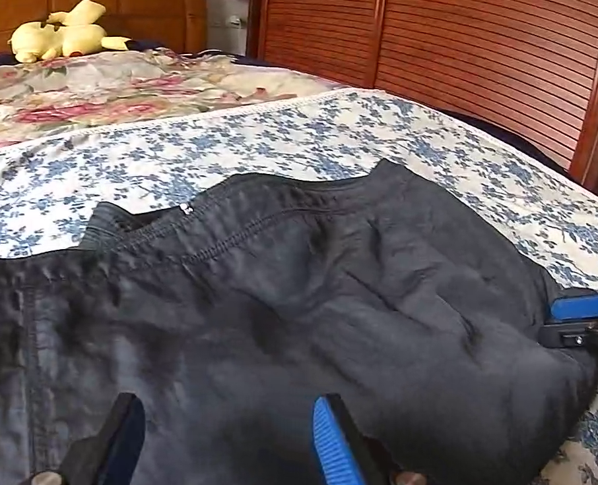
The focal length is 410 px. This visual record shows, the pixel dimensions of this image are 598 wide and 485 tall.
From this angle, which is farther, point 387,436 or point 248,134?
point 248,134

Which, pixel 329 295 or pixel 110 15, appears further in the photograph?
pixel 110 15

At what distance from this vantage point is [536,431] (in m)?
0.17

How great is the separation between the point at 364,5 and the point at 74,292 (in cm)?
126.6

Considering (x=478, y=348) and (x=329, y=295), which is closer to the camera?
(x=478, y=348)

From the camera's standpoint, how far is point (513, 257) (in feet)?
1.05

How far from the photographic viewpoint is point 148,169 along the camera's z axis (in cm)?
51.4

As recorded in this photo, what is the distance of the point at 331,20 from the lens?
1.28m

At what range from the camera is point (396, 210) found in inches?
15.02

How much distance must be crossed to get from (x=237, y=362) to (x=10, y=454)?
12.0 centimetres

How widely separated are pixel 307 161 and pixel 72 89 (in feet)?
3.12

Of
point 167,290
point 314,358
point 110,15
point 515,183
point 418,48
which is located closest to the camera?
point 314,358

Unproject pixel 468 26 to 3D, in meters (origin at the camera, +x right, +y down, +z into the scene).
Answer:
(0.457, -0.569, 0.880)

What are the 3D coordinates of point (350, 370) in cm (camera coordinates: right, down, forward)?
(2.8, 6.6, 20.3)

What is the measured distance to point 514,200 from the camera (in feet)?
1.90

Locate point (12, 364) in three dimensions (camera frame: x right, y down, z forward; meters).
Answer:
(-0.146, 0.059, 0.164)

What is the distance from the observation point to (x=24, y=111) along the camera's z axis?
0.81 m

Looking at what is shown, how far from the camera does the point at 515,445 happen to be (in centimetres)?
16.3

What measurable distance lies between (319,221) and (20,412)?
0.26 meters

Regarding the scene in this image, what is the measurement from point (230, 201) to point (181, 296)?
0.349ft

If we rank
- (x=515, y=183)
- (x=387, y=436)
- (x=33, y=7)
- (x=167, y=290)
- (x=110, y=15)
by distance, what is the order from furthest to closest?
(x=110, y=15) → (x=33, y=7) → (x=515, y=183) → (x=167, y=290) → (x=387, y=436)

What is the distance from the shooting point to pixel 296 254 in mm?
292

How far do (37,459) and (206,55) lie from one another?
1.79 m
